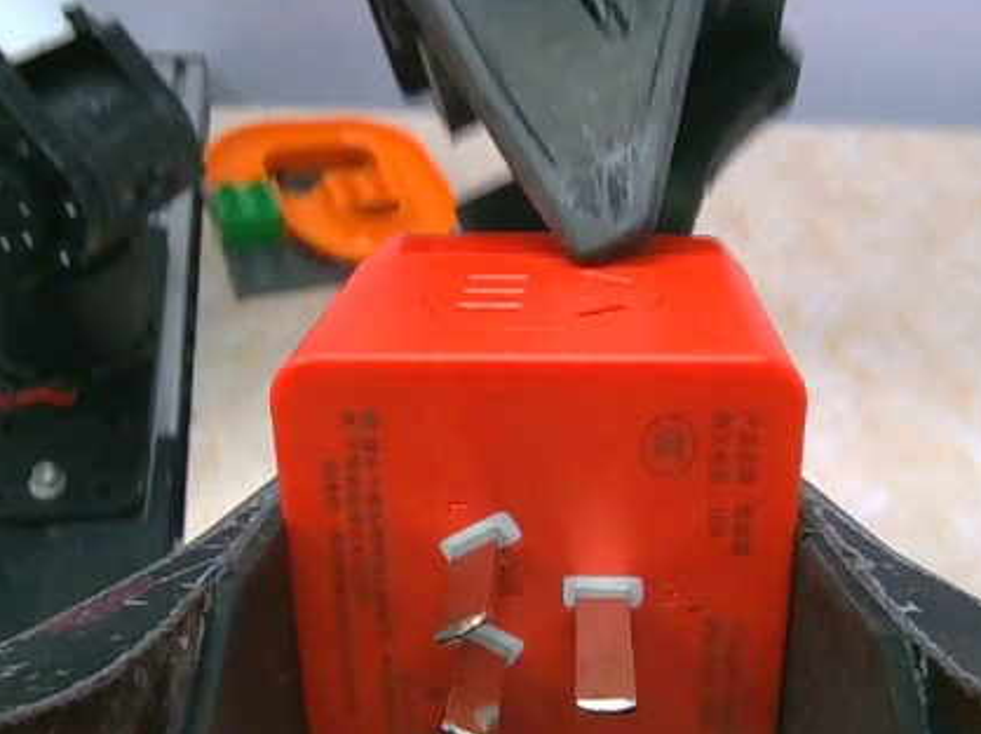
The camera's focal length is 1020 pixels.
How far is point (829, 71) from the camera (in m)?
0.82
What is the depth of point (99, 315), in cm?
42.7
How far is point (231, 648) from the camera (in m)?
0.09
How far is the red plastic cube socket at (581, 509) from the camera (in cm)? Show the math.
Physical span: about 5.8 cm
Edges: (281, 507), (795, 511)
Apparent span = sqrt((795 - 281)^2 + (511 - 507)^2) = 514 px
Distance from the camera = focal length * physical span / apparent span = 1020 * 5.8 / 514 = 11.5 cm
